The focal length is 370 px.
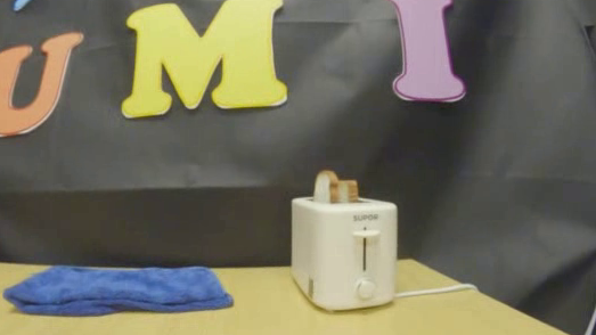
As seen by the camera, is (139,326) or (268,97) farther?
(268,97)

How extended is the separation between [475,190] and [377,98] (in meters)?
0.29

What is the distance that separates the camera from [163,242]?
702mm

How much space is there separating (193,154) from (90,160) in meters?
0.24

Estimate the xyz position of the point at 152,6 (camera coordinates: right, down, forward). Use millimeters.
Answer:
(-341, -462, 770)

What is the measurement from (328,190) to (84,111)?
0.58m

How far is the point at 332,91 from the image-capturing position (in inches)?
28.26

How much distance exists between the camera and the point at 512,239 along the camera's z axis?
0.66 meters

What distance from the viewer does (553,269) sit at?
613 millimetres

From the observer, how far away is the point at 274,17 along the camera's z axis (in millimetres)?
747

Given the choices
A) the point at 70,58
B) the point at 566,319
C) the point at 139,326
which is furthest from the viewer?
the point at 70,58

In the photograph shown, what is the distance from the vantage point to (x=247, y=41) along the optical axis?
74.4cm

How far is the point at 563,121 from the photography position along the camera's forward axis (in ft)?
2.09

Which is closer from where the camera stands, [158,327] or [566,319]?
[158,327]

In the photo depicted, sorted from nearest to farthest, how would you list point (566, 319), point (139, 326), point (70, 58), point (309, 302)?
point (139, 326)
point (309, 302)
point (566, 319)
point (70, 58)

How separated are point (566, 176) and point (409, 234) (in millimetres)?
386

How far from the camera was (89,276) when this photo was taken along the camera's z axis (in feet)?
1.71

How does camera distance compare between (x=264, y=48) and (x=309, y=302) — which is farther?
(x=264, y=48)

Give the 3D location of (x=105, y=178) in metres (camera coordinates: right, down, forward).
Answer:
(-0.408, 0.015, 0.704)

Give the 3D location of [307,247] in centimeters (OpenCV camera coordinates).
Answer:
(1.5, 13.6, 53.7)

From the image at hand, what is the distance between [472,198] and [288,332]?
493 millimetres

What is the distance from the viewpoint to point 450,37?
0.69 metres

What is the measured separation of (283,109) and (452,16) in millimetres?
445
